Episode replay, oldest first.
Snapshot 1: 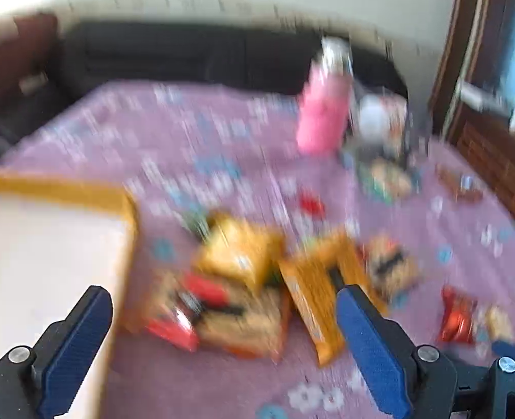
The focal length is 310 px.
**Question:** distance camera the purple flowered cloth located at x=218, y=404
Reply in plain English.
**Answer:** Close to 19.7 cm.

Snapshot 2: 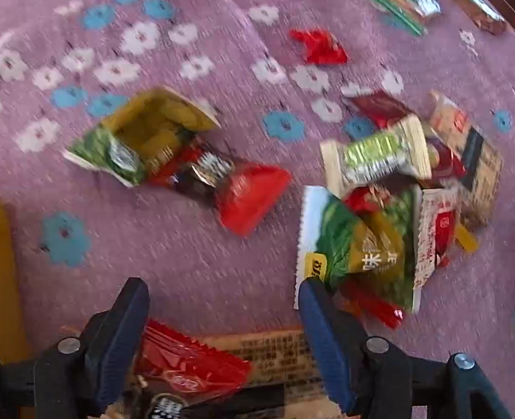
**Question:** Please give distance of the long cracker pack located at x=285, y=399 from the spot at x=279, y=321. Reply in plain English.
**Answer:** About 3.7 cm apart.

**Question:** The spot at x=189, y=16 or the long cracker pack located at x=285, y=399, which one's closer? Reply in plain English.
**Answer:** I'd say the long cracker pack located at x=285, y=399.

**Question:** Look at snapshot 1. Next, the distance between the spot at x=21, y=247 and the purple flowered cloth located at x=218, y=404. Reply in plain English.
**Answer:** Around 24.4 cm.

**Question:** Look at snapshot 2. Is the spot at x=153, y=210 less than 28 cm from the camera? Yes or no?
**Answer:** Yes.

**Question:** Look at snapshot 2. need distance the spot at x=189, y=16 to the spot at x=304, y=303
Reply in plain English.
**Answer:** I'd say 19.2 cm.

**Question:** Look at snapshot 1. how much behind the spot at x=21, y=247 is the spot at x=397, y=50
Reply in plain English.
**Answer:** Around 134.5 cm deeper.

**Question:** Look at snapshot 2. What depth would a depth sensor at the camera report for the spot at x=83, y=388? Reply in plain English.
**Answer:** 5.9 cm, roughly.

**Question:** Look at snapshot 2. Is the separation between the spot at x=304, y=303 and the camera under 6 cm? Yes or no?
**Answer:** No.

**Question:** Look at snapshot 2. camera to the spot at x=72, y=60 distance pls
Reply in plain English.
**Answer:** It's roughly 15.7 cm from the lens.

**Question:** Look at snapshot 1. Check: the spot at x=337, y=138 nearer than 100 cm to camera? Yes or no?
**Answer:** Yes.

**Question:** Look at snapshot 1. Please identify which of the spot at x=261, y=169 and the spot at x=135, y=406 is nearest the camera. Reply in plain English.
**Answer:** That would be the spot at x=135, y=406.

